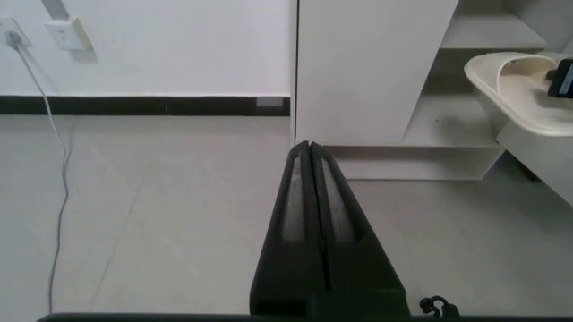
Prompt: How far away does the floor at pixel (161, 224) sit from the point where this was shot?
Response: I'd say 28.1 inches.

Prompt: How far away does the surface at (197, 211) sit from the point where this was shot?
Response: I'd say 29.0 inches.

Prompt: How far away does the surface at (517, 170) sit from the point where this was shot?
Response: I'd say 31.8 inches.

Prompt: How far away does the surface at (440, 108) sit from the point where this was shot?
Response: I'd say 28.8 inches.

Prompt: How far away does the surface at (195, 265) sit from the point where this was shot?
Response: I'd say 25.8 inches.

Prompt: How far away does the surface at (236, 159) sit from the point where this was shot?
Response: I'd say 32.8 inches.

